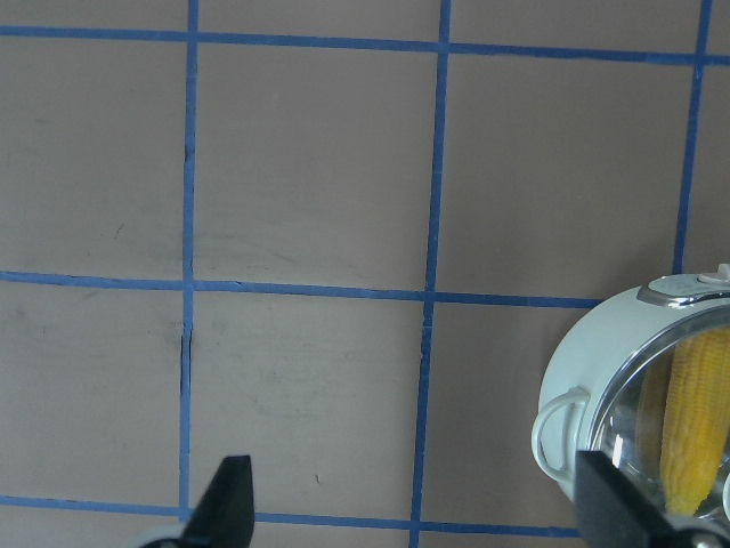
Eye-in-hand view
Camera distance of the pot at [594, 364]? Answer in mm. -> roughly 419 millimetres
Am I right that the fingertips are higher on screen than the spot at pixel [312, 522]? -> yes
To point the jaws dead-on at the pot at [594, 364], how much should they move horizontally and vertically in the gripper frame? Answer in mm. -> 167 millimetres right, 40 millimetres down
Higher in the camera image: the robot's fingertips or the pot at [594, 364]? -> the pot at [594, 364]
